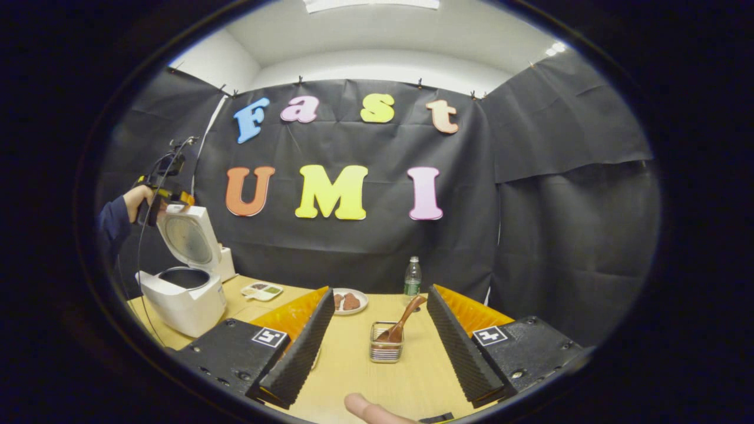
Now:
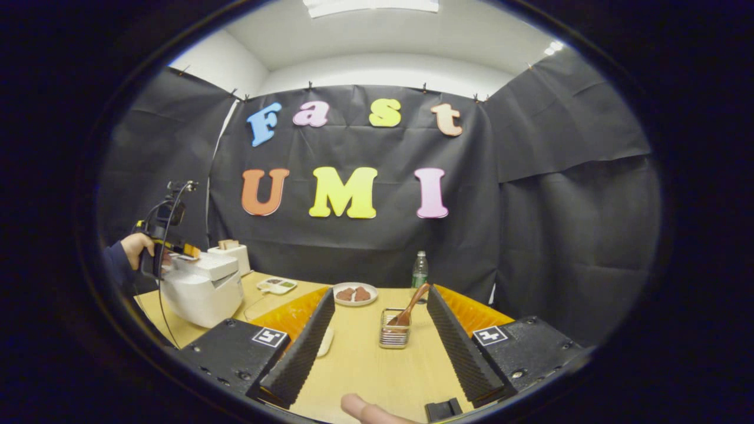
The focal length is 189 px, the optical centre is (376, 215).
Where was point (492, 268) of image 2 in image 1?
[487, 272]
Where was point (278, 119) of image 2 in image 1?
[265, 115]
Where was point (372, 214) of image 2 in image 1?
[362, 215]
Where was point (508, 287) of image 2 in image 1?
[503, 291]
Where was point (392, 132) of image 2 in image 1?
[384, 128]
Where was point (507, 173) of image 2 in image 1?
[504, 173]
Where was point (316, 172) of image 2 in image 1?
[302, 170]
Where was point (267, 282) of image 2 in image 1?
[251, 287]
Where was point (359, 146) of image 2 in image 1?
[349, 143]
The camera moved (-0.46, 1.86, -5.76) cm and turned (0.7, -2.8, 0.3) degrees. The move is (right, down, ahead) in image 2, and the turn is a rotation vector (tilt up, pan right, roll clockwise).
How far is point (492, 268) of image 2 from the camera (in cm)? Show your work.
Match in image 1: (487, 272)
Lens distortion: too large to triangulate
Estimated depth ≈ 92.3 cm
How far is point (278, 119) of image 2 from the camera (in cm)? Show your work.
Match in image 1: (265, 115)
Lens distortion: too large to triangulate
Estimated depth ≈ 94.1 cm
